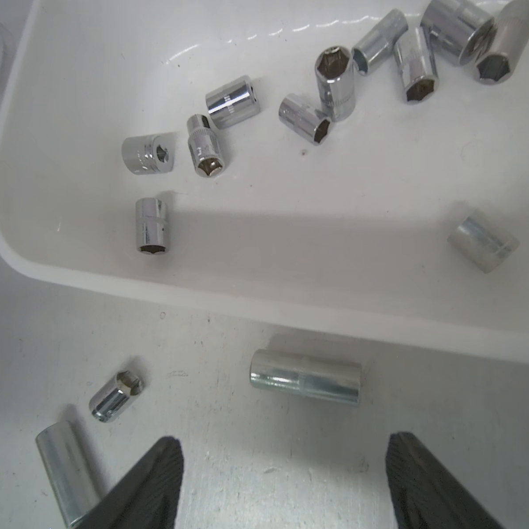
Operator question: how far should I jog the arm left/right and up/down to center on the short socket @ (333, 65), in centimeters?
Go 2.9 centimetres to the right and 10.7 centimetres up.
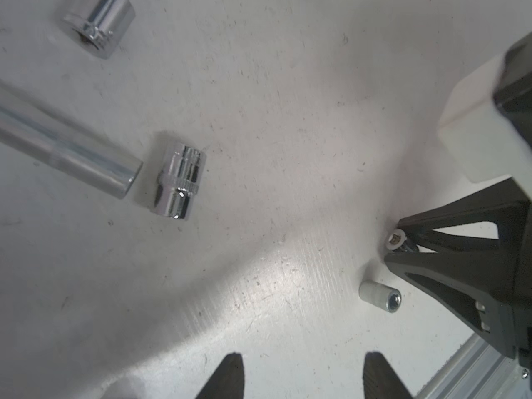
Operator question: how far should I jog the arm left/right and up/down to center on the short socket @ (184, 160), in centimeters?
Go 4.1 centimetres to the left and 4.8 centimetres up.
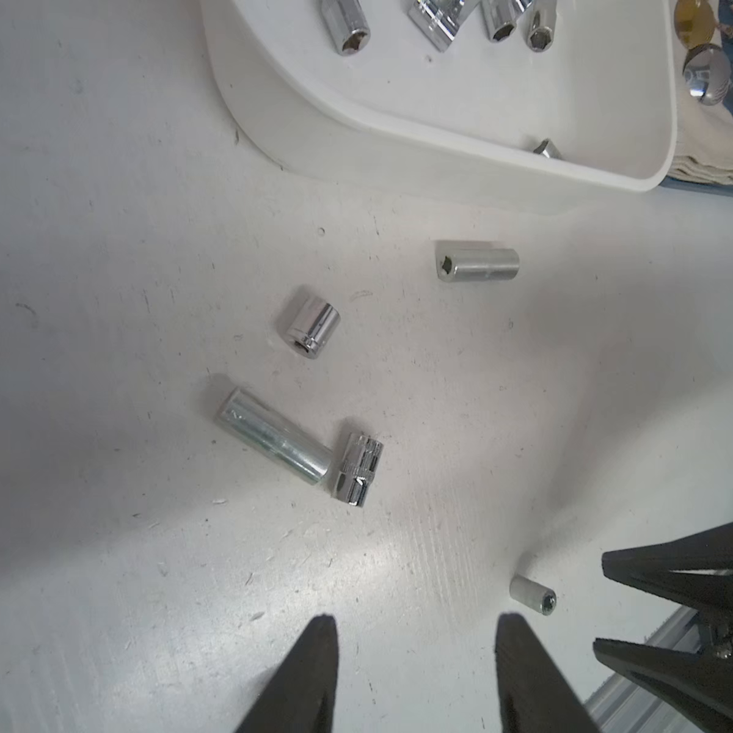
Operator question: how far should I jog the arm left/right and up/down to center on the long socket @ (246, 416), in centimeters?
Go 5.7 centimetres to the left and 0.3 centimetres up.
